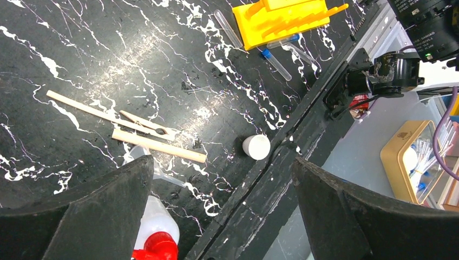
Vertical direction in the photo, the bottle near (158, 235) to the white cup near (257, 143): up.
With respect to the bottle, the fingertips show up on the right side of the frame.
Measured against the white cup, the bottle falls to the left in the image.
the depth move for the white cup to reach the bottle, relative to the camera, is closer
